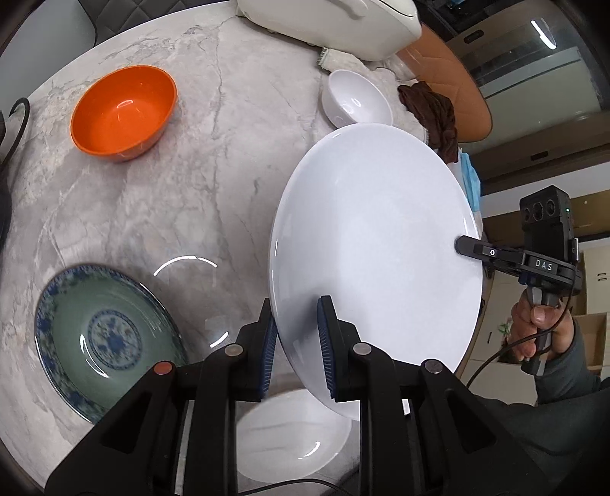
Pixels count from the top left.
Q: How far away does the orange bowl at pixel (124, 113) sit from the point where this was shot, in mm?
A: around 169 millimeters
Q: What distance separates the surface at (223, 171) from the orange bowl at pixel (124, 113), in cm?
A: around 13.8 centimeters
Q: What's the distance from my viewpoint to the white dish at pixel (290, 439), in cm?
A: around 21.0 centimeters
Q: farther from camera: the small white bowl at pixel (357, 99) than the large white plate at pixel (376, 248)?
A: yes
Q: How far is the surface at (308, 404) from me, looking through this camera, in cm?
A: around 22.6 centimeters
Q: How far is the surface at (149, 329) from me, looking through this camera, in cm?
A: around 17.0 centimeters
